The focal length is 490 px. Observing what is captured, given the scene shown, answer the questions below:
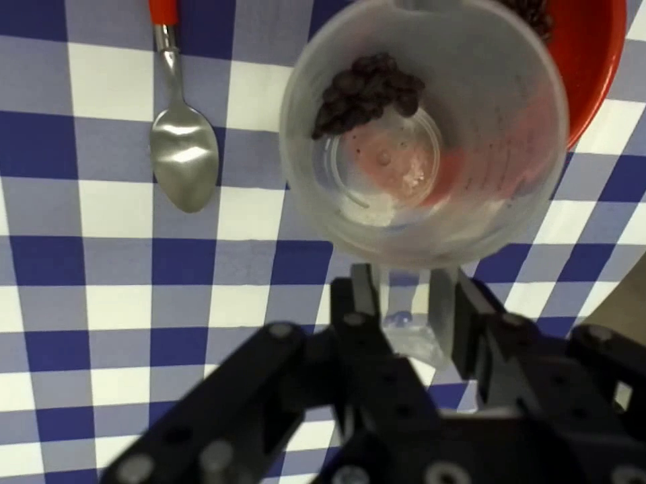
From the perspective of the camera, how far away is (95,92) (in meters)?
0.279

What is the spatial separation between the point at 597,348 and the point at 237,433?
8.6 cm

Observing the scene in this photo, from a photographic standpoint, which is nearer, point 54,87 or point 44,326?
point 54,87

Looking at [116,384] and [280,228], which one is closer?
[280,228]

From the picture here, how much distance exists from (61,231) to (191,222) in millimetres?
82

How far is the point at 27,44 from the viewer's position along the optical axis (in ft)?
0.852

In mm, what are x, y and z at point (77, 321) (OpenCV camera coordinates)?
(-178, 58, 354)

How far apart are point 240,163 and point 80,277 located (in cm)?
13.8

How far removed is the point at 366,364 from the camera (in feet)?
0.341

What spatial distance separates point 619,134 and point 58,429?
0.500 m

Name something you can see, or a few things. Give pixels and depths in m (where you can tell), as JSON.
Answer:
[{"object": "bowl", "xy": [591, 74], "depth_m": 0.291}, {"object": "jug", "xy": [486, 154]}]

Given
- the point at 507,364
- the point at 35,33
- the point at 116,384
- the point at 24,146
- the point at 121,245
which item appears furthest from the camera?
the point at 116,384

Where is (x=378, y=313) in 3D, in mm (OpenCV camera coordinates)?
(15, 20, 135)

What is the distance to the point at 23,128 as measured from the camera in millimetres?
280

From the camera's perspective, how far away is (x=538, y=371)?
0.337 feet

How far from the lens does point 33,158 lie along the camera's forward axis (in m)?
0.290

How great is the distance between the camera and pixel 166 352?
0.386 m

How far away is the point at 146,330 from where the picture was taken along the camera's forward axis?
371 mm
